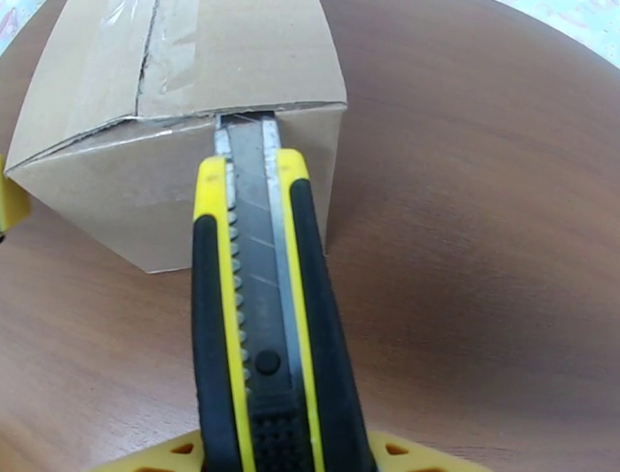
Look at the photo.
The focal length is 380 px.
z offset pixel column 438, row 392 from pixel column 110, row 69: 13 centimetres.
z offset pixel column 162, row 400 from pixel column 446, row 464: 16 centimetres.
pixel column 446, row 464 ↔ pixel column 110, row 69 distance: 15 centimetres.
